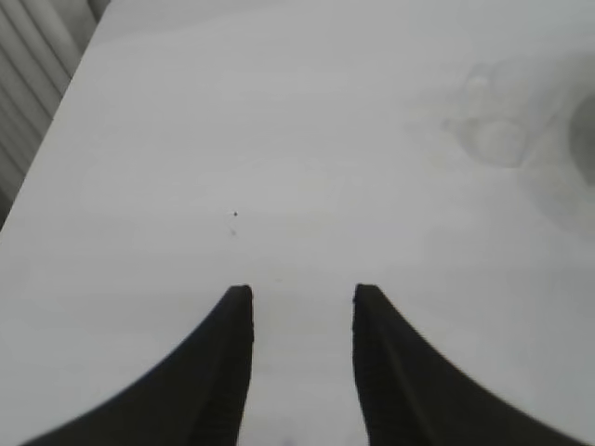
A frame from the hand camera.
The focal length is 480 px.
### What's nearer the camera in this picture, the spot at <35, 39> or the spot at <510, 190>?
The spot at <510, 190>.

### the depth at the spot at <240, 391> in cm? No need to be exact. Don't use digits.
Eleven centimetres.

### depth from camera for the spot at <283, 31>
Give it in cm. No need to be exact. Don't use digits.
Fifty-nine centimetres.

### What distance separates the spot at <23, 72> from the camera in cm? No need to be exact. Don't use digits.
Sixty-three centimetres.

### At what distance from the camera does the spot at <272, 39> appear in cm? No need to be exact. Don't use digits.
Fifty-eight centimetres.

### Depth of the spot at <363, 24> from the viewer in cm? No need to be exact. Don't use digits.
Fifty-eight centimetres.

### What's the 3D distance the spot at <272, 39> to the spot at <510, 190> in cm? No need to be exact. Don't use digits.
Thirty-three centimetres.

